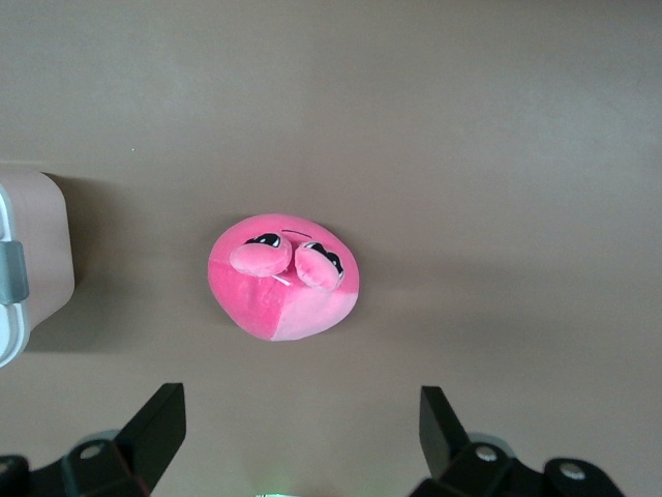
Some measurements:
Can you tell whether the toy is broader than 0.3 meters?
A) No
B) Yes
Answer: A) No
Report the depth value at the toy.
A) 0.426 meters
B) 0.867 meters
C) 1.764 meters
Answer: A) 0.426 meters
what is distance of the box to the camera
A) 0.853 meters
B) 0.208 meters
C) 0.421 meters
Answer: C) 0.421 meters
